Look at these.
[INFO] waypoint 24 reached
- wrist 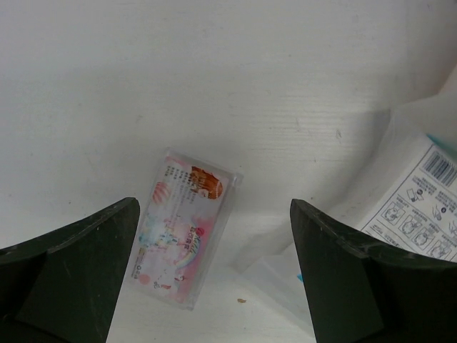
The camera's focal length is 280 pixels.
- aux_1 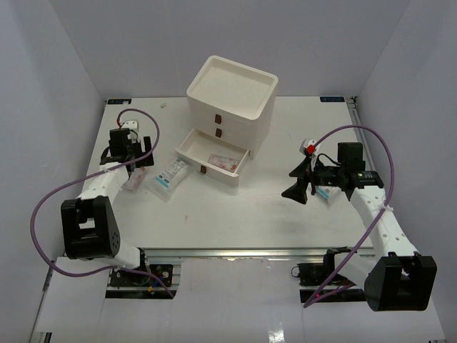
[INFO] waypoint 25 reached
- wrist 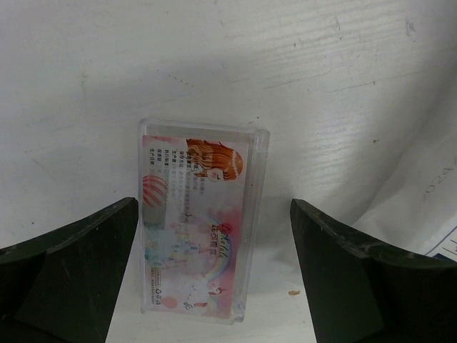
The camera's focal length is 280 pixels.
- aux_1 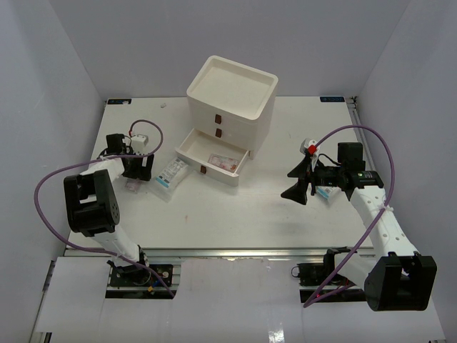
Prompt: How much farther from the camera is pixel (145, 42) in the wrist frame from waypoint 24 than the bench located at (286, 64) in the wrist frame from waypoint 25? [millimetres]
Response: 81

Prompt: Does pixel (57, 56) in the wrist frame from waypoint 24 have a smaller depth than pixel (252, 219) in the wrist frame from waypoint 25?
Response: no

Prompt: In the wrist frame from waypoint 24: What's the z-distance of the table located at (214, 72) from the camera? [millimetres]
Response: 210

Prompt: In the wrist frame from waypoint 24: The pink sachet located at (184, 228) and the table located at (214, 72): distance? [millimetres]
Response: 121

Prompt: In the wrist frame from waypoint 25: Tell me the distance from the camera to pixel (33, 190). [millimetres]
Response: 157

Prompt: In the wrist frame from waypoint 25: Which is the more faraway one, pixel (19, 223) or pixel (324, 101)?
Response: pixel (19, 223)

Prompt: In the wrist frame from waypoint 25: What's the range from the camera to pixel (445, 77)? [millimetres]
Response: 129

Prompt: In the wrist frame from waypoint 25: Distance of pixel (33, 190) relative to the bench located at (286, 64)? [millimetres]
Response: 152

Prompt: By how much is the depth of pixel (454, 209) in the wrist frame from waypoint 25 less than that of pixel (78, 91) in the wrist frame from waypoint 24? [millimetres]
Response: 114

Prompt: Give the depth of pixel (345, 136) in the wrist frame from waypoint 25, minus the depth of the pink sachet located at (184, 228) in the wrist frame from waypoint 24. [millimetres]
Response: -73

